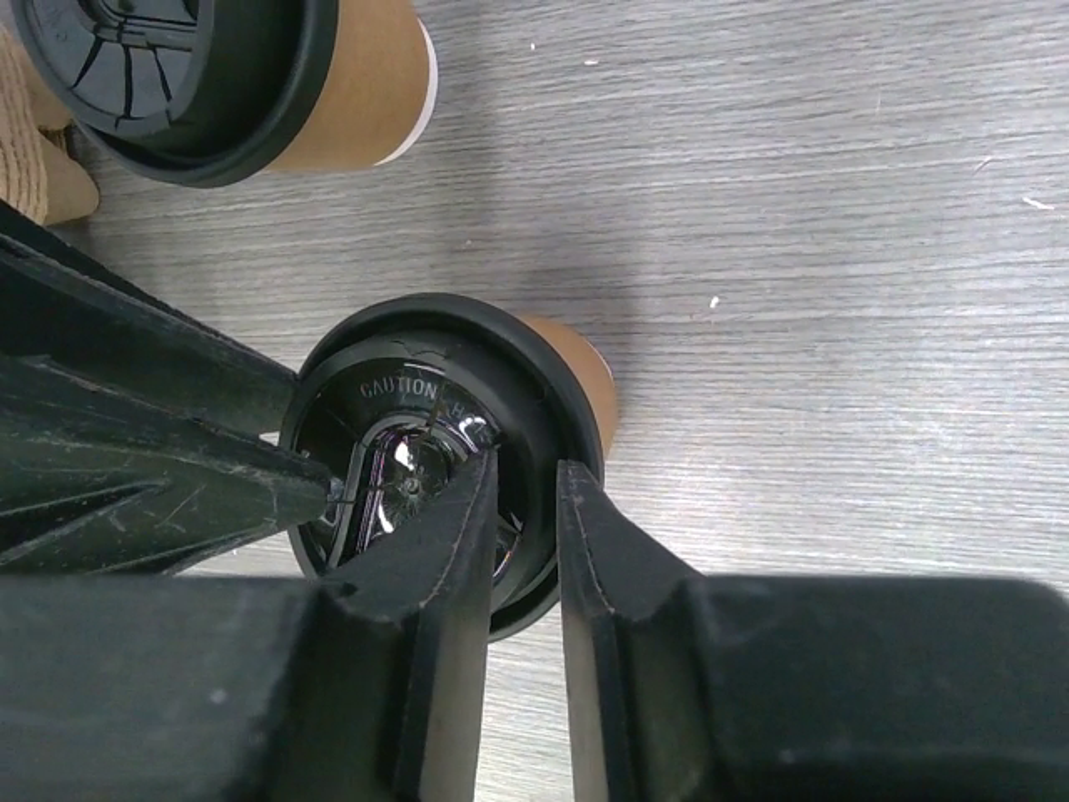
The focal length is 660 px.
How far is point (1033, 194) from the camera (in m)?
0.190
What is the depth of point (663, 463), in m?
0.241
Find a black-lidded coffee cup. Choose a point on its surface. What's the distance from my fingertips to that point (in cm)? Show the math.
Where the fingertips would meet: at (524, 479), depth ≈ 14.9 cm
Black-lidded coffee cup: at (206, 92), depth ≈ 14.8 cm
Ahead = object depth − fingertip depth = 14.8 − 14.9 = -0.1 cm
Right of the fingertips ≈ -7.3 cm
Down from the fingertips ≈ -8.8 cm
Straight-line distance = √(ahead² + right² + down²) = √((-0.1)² + (-7.3)² + (-8.8)²) = 11.4 cm
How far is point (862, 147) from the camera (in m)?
0.201
